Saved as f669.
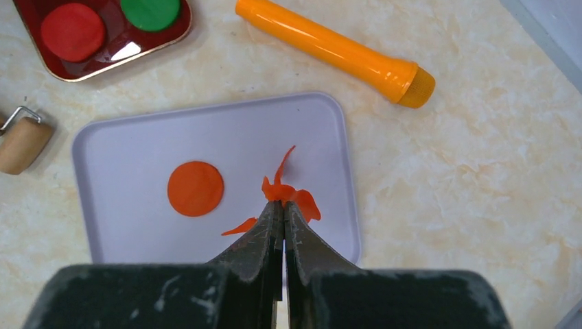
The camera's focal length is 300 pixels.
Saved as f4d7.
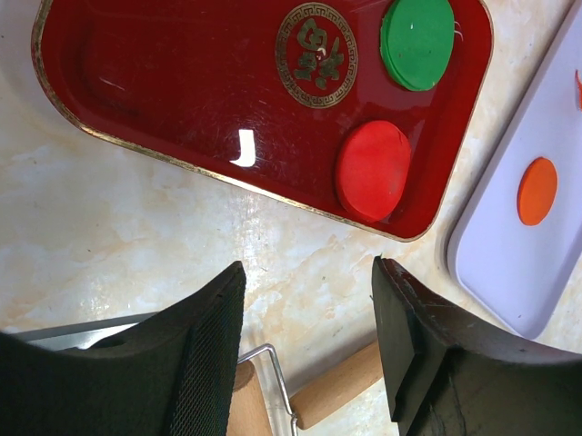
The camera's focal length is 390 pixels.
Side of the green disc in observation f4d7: right.
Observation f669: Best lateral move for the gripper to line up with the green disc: left.
